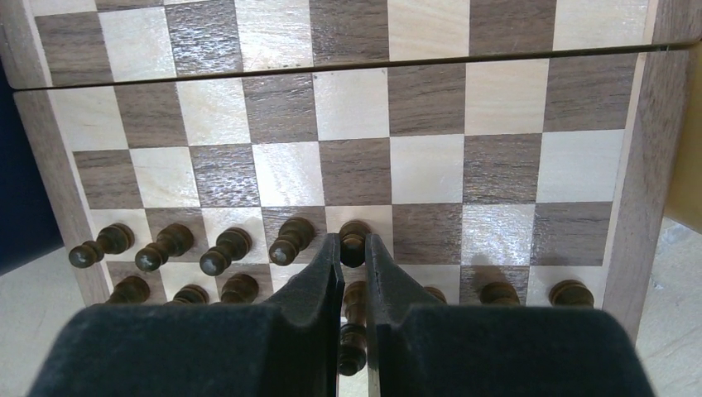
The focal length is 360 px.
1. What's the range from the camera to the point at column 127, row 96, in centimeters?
16.0
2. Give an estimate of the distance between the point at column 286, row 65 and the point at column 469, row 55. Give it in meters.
0.073
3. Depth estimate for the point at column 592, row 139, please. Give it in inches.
5.6
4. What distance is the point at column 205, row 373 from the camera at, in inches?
1.2
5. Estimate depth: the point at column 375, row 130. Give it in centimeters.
15.1
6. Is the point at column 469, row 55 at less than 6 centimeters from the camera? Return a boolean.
False
